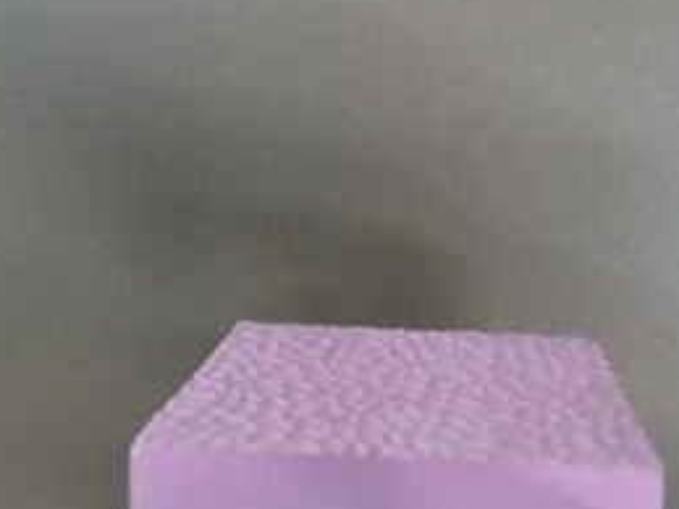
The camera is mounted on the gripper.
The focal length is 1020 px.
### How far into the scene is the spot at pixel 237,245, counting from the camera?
25.1 cm.

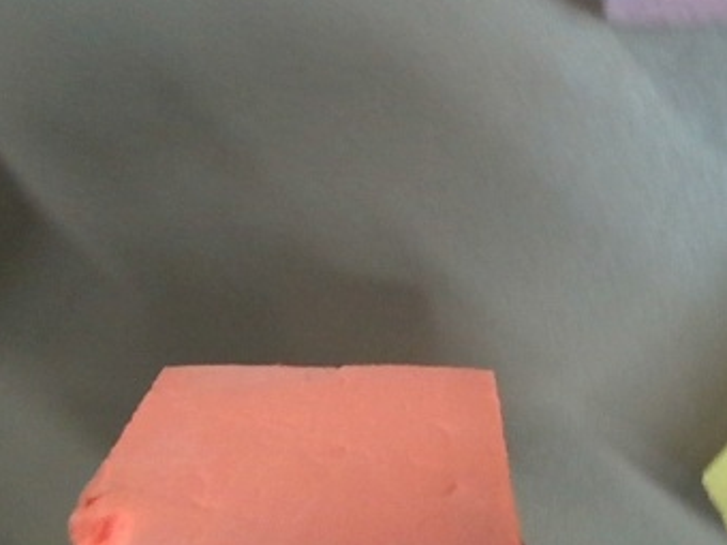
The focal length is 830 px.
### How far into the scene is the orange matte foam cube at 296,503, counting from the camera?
11.7 cm.

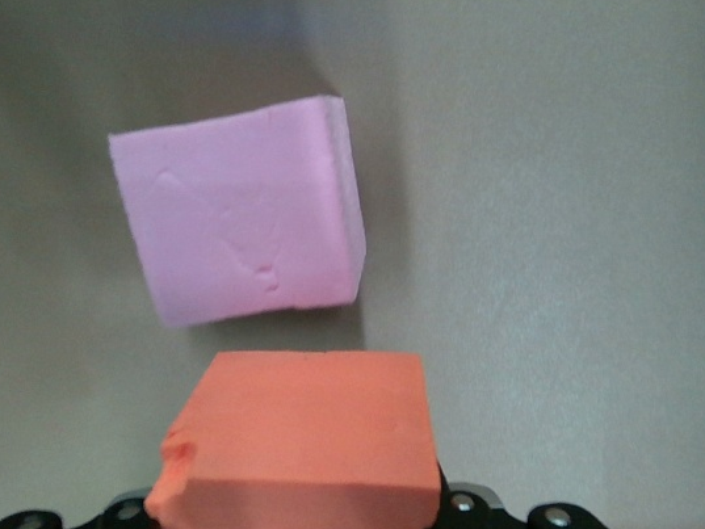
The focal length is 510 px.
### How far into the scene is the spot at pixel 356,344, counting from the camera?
22.4 cm.

